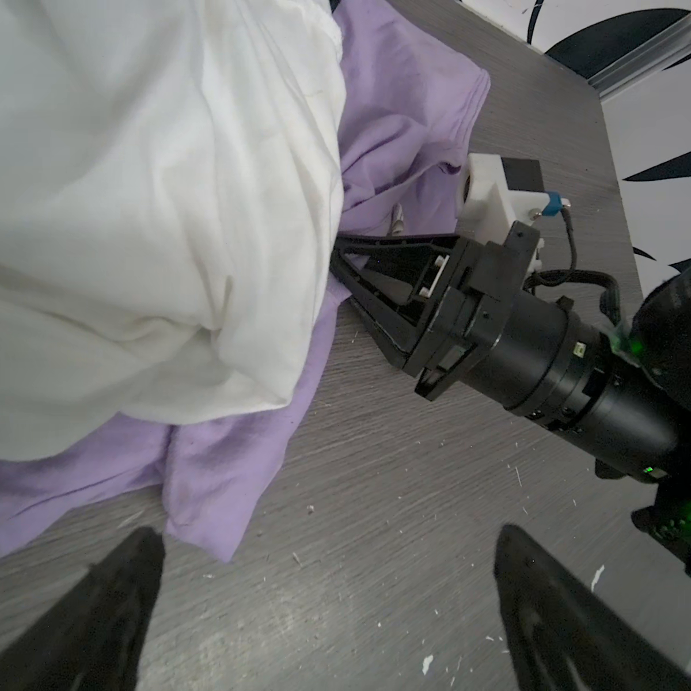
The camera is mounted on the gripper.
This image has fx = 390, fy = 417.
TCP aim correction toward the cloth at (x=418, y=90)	Right by 77 mm; up by 110 mm
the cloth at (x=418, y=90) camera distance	287 mm
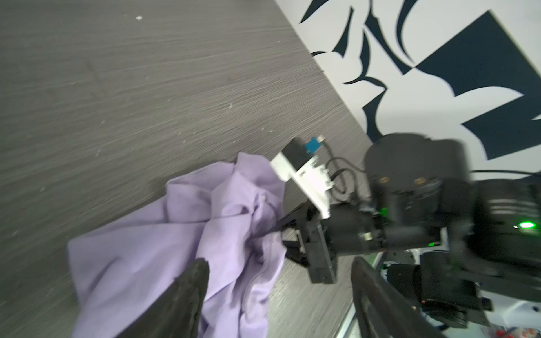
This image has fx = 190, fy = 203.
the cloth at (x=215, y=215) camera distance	244 mm
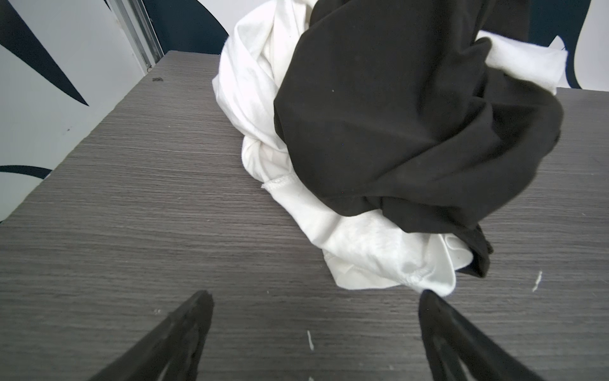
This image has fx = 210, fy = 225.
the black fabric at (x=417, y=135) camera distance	133 mm
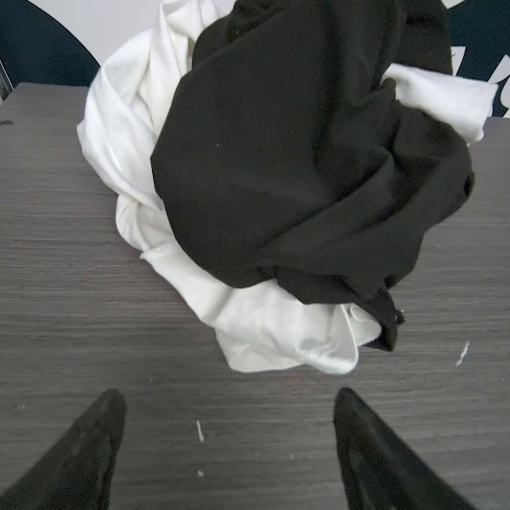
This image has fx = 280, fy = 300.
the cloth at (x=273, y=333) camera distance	168 mm
